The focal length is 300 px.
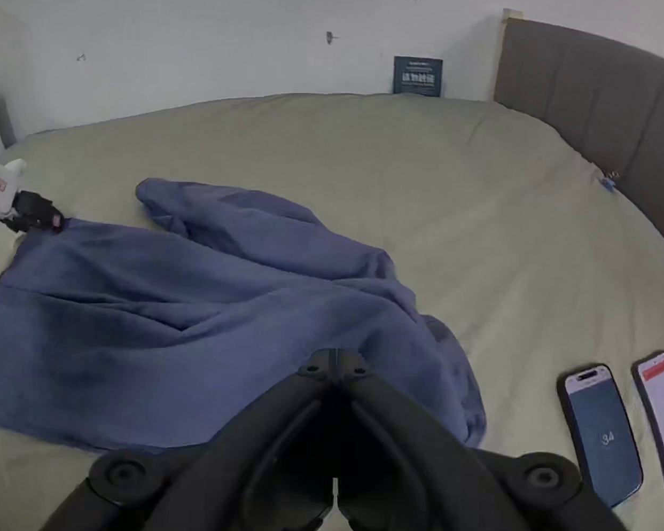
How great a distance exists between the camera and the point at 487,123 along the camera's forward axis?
62.5 centimetres

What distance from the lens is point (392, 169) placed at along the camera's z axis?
476 mm

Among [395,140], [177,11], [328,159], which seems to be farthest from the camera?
[177,11]

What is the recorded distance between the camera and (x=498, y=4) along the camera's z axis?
0.652 m

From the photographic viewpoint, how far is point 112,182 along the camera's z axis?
19.15 inches

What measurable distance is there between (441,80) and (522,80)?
1.031 feet

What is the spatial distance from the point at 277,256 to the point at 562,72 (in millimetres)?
773

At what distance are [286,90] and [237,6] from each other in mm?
340

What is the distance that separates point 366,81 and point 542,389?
39.40 inches

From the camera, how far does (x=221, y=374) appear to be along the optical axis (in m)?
0.223

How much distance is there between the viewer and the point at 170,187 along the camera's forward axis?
14.72 inches

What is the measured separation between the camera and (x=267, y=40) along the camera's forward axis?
2.550 feet

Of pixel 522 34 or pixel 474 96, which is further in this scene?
pixel 474 96

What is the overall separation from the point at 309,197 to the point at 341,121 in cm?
33.6

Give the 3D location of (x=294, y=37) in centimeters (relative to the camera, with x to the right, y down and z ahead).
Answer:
(-12.7, -71.9, 77.6)

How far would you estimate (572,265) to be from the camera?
0.308m

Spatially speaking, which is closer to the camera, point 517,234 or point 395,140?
point 517,234

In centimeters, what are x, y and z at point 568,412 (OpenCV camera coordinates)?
(21.2, 14.5, 20.4)

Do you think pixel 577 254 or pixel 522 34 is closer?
pixel 577 254

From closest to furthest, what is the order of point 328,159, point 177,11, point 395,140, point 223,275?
point 223,275, point 328,159, point 395,140, point 177,11

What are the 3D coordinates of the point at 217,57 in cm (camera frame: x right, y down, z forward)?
(-39.4, -67.4, 80.1)

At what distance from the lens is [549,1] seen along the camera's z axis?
0.604m

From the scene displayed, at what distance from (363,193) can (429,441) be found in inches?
15.68
